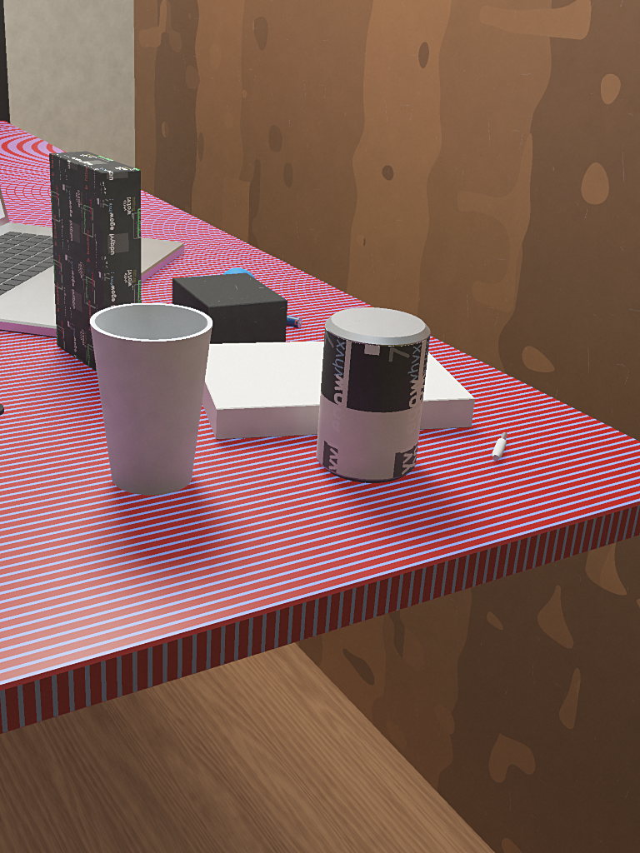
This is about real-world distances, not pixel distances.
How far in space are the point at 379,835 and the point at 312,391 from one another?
1.063 metres

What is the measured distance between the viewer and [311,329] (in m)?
1.049

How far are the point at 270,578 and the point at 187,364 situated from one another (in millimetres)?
150

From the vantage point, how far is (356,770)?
1.769 m

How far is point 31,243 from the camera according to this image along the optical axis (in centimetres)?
123.5

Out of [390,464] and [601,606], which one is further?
[601,606]

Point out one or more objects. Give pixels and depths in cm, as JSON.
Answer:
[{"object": "cup", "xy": [151, 391], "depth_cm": 66.5}, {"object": "box", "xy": [234, 307], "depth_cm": 95.6}]

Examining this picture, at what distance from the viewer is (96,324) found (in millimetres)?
683

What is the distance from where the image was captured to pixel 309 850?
1.604 metres

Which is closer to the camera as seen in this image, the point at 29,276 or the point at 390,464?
the point at 390,464

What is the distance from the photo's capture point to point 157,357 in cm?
65.4

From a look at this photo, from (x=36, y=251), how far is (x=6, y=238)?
71 millimetres

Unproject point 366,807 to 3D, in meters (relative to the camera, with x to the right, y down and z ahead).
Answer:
(0.075, 0.621, 1.693)

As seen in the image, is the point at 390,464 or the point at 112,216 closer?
the point at 390,464

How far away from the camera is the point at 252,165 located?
1920mm

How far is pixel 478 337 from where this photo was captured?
1.453 metres

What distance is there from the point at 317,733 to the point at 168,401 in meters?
1.309

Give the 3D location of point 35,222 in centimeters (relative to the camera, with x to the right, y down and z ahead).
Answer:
(-37.9, -27.1, 138.4)
